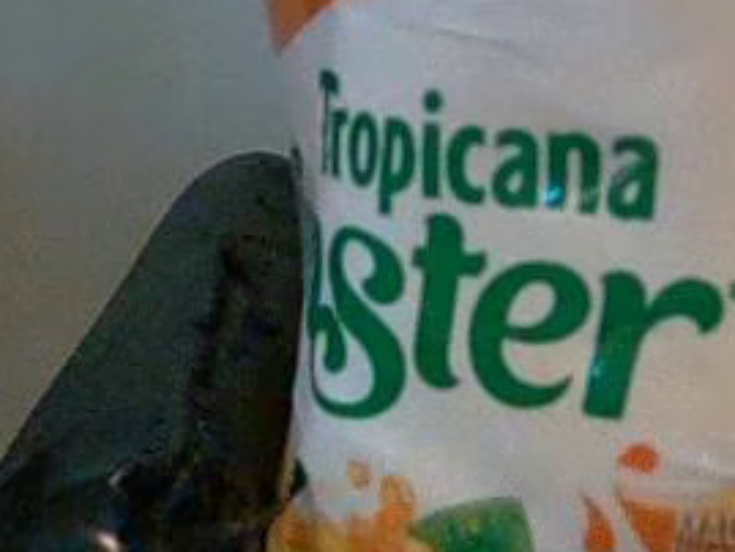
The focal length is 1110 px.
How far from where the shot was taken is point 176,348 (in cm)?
7.0

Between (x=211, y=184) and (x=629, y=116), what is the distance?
1.42 inches

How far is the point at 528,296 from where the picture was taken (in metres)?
0.06

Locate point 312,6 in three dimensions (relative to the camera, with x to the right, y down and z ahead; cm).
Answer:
(-0.3, -1.6, 6.6)

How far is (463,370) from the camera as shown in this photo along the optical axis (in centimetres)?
6.3

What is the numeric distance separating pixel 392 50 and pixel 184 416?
0.02 metres

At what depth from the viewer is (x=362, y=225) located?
65mm

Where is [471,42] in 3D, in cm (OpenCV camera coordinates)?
(0.6, -1.3, 6.0)

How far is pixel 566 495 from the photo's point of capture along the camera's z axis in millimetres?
62

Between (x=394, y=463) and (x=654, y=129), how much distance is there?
0.077 feet

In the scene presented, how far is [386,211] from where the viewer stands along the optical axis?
0.06m

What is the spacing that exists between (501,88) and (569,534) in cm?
2.4

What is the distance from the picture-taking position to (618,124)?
58 mm

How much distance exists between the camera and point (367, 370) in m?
0.07

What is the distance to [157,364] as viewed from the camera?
0.229 ft

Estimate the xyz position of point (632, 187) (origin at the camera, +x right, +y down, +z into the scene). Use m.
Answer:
(0.014, -0.005, 0.059)

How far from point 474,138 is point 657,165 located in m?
0.01
